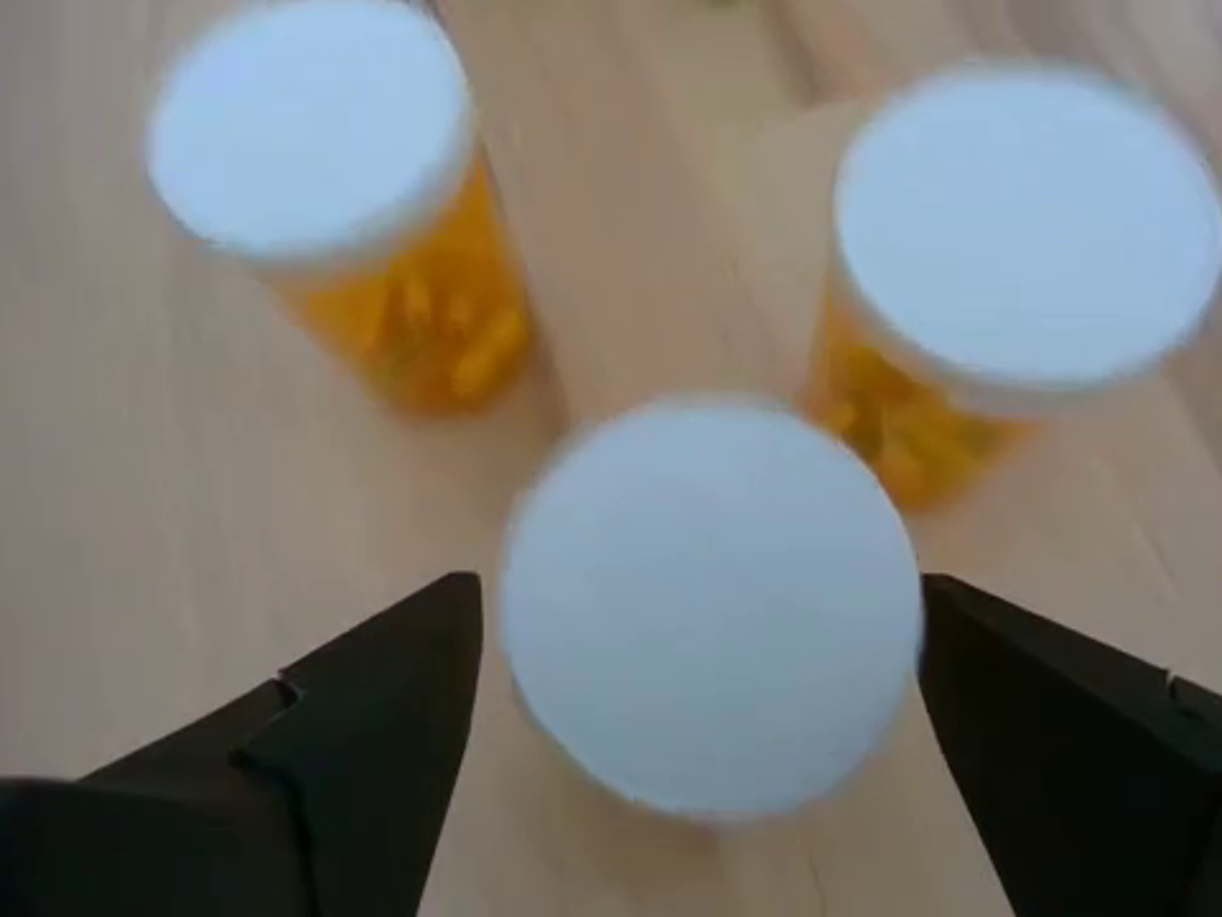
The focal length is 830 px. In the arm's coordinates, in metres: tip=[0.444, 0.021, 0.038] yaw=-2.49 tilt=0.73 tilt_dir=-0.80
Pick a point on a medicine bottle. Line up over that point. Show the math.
Medicine bottle: at (709, 599)
Spot straight below the gripper: (712, 604)
Gap right in the image ≈ 0.000 m
Gap up in the image ≈ -0.004 m
Image right, in the arm's axes = (cos(yaw), sin(yaw)) = (cos(-2.49), sin(-2.49)) = (-0.795, -0.606)
Image up, in the arm's axes = (-sin(yaw), cos(yaw)) = (0.606, -0.795)
Move = gap right · image right + gap up · image up = 0.000 · (-0.795, -0.606) + (-0.004) · (0.606, -0.795) = (-0.002, 0.003) m
New position = tip + move = (0.444, 0.021) + (-0.002, 0.003) = (0.442, 0.024) m
Length of the move = √((-0.002)² + 0.003²) = 0.004 m
Already lined up (within 0.02 m)? 0.004 < 0.02, so yes
